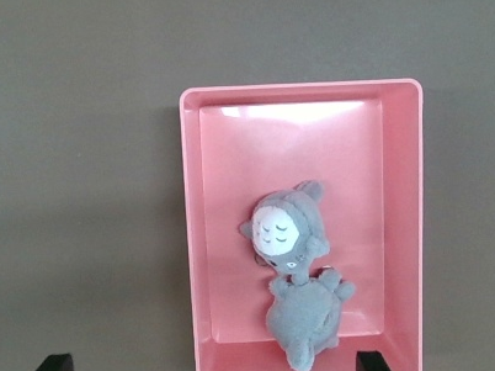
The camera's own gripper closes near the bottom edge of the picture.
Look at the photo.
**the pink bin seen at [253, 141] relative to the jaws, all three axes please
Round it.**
right by 1 inch, up by 3 inches and forward by 17 inches

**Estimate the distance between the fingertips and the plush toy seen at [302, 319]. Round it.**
approximately 15 inches

